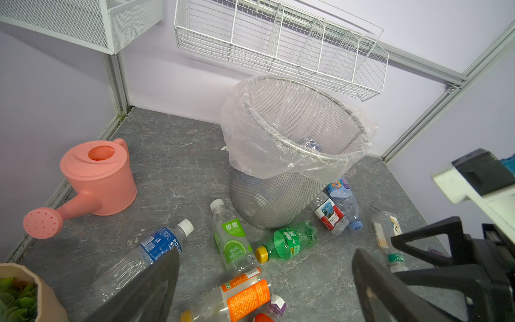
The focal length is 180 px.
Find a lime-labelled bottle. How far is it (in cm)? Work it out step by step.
Pixel: (233, 245)
Opposite edges: (216, 199), (243, 270)
Apparent size = √((243 − 216)² + (270 − 199)²) = 76 px
Physical size ≈ 15.7 cm
Depth = focal length × physical size ÷ apparent size = 180 × 15.7 ÷ 76 = 37.2 cm
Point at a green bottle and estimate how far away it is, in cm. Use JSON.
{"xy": [292, 239], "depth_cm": 41.0}
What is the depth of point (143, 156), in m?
0.510
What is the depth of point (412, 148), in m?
0.814
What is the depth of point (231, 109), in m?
0.319
